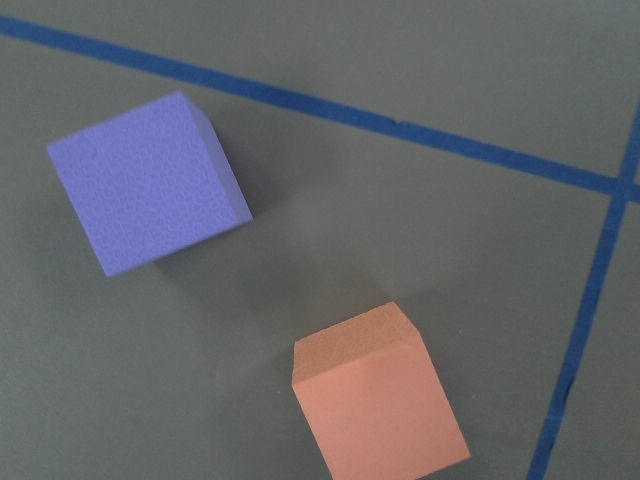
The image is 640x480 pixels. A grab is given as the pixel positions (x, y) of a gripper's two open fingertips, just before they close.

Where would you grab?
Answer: [[139, 105], [185, 269]]

